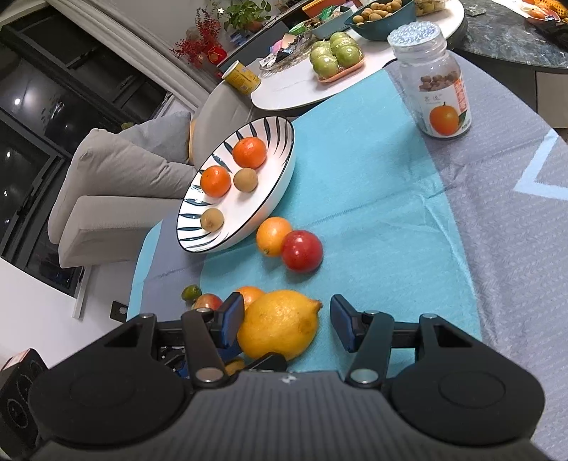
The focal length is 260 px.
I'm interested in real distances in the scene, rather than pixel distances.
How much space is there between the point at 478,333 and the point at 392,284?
0.210 ft

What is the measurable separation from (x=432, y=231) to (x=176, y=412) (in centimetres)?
16.5

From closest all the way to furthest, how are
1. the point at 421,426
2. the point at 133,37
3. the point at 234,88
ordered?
1. the point at 421,426
2. the point at 234,88
3. the point at 133,37

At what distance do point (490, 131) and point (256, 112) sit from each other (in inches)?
36.73

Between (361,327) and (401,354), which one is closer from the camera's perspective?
(361,327)

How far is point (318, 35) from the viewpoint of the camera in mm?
680

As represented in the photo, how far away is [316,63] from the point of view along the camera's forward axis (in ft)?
1.669

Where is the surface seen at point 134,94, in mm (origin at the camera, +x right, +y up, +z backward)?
(-1250, 1157, -1665)

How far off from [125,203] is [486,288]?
652 mm

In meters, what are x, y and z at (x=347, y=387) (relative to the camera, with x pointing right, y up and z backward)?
(0.014, -0.034, -0.051)

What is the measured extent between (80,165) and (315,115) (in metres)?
0.515

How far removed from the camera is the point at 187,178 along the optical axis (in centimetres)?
67.6

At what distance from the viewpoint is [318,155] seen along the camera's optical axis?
25.8 cm

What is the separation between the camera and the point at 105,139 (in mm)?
471

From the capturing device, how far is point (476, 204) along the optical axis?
0.137 m

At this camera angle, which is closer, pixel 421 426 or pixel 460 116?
pixel 421 426

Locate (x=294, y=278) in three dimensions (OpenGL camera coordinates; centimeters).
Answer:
(0.6, -3.4, -20.6)

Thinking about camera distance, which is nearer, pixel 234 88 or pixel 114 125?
pixel 234 88

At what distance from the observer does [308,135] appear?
285mm

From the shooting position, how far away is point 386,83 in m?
0.243

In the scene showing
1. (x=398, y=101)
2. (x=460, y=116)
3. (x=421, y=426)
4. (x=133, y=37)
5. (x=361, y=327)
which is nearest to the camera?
(x=421, y=426)

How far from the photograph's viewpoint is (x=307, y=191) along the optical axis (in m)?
0.243

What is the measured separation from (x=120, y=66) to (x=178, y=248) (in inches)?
89.87
